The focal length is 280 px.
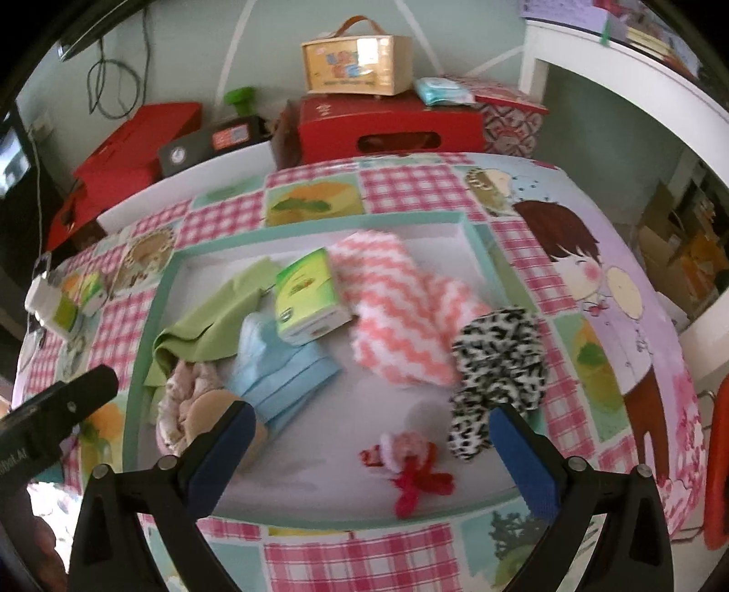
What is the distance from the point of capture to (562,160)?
69.0 centimetres

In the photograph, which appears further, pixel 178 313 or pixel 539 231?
pixel 539 231

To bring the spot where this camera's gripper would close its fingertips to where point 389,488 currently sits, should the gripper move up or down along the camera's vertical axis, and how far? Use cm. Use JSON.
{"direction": "down", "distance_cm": 6.8}

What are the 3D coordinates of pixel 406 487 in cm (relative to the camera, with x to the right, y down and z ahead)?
(2.0, 9.1, 13.3)

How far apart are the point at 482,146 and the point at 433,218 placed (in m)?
0.335

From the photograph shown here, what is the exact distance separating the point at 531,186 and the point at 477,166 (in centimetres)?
8.2

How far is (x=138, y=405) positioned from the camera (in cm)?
16.4

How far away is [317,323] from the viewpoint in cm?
18.1

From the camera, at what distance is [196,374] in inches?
6.80

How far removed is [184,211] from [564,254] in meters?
0.492

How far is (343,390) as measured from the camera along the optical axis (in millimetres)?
187

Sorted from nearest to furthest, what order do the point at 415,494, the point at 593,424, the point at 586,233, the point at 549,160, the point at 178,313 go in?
1. the point at 415,494
2. the point at 593,424
3. the point at 178,313
4. the point at 586,233
5. the point at 549,160

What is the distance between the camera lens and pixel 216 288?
241 millimetres

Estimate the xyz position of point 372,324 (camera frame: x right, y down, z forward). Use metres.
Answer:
(0.002, 0.002, 0.172)

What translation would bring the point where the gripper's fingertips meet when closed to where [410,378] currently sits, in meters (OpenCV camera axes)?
(0.024, -0.002, 0.037)

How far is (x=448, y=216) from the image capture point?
0.241 meters

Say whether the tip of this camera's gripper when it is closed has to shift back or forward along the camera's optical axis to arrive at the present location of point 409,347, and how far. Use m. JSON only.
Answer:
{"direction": "forward", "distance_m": 0.035}

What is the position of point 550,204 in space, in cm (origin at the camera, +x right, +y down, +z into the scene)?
(23.1, -15.0, 28.1)

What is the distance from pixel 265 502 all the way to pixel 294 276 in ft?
0.536

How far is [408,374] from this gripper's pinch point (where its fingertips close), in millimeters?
40

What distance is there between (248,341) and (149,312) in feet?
0.381

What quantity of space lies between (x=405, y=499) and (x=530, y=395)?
0.301 feet

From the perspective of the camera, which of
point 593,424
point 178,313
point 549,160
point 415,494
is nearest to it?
point 415,494

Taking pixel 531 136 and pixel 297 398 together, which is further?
pixel 531 136

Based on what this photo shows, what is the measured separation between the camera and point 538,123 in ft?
1.402

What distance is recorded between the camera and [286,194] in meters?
0.311

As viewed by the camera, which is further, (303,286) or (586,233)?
(586,233)
